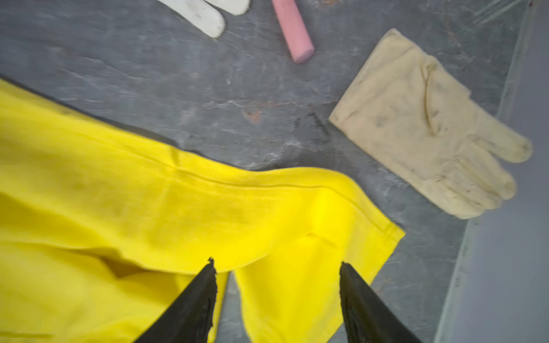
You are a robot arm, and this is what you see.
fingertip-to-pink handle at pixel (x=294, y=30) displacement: Right by 2 cm; up by 12 cm; forward by 18 cm
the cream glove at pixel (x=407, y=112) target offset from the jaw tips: Right by 16 cm; up by 4 cm; forward by 18 cm
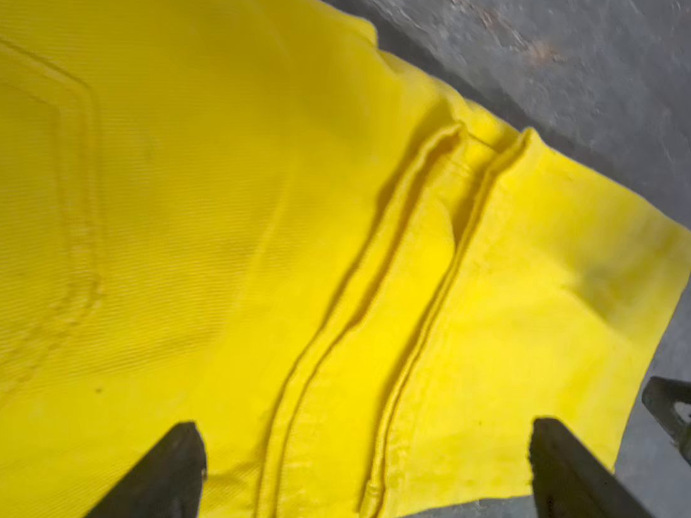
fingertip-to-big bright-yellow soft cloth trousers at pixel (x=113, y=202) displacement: Left by 8 cm; up by 3 cm; forward by 6 cm
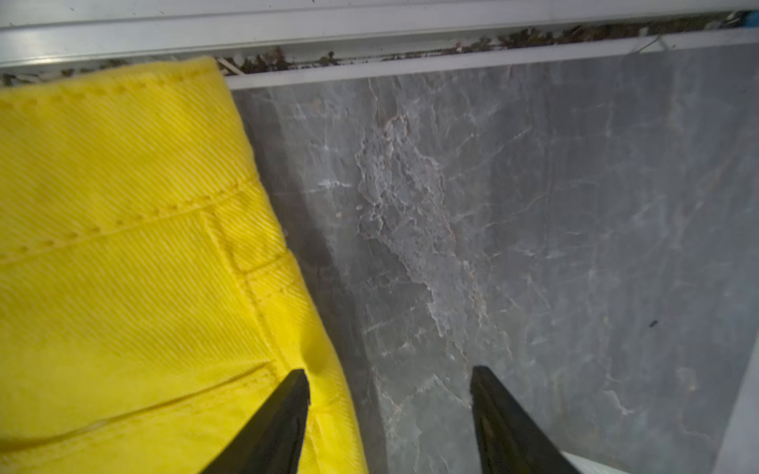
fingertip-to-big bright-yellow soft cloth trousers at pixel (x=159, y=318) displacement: Left by 7 cm; up by 3 cm; forward by 0 cm
